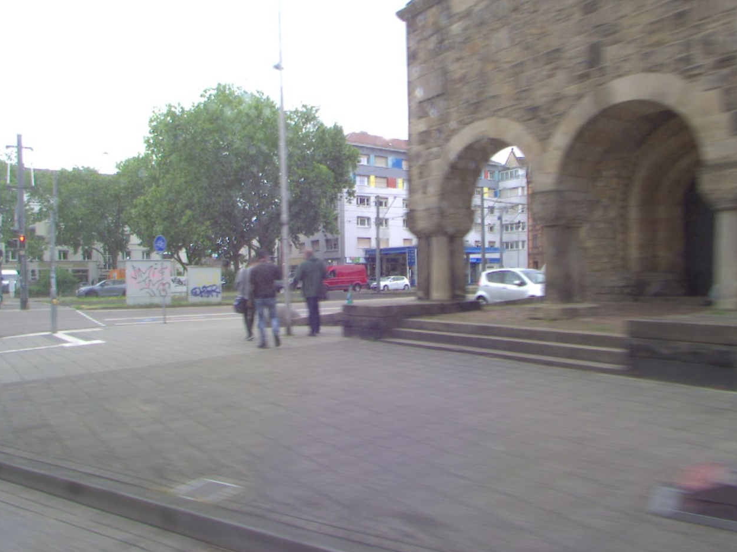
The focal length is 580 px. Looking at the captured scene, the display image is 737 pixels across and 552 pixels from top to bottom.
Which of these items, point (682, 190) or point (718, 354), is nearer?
point (718, 354)

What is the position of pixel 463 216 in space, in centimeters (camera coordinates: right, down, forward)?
(198, -119, 1232)

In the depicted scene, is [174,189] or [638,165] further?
[174,189]

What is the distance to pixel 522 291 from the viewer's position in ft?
65.7

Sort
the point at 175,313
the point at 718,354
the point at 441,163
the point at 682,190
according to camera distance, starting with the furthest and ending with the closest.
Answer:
the point at 175,313, the point at 682,190, the point at 441,163, the point at 718,354

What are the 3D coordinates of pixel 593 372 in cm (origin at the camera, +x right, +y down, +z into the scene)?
(279, 116, 741)

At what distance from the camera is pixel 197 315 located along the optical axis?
23325 mm

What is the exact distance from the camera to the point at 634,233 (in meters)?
14.5

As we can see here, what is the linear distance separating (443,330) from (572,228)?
278cm

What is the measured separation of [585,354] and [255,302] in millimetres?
5604

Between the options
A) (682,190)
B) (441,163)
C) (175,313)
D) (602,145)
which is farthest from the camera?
(175,313)

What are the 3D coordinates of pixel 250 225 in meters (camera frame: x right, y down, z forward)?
(-13.86, -5.64, 67.18)

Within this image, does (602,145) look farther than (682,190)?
No

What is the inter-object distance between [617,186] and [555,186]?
582 centimetres

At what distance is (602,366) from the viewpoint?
24.4 feet

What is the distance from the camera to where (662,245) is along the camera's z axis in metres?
14.3

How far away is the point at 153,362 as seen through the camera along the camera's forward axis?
30.3 feet

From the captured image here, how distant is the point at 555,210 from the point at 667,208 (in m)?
6.00

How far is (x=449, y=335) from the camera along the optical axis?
992cm

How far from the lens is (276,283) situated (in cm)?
1048

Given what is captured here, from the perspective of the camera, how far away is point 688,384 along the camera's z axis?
6.48 metres

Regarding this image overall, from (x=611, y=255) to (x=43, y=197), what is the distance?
79629 millimetres

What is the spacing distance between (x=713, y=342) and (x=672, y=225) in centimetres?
893
